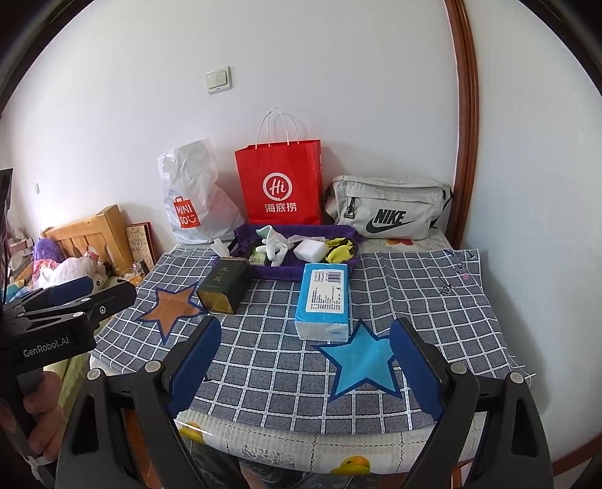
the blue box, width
9.1 cm
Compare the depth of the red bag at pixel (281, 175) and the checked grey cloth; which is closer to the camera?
the checked grey cloth
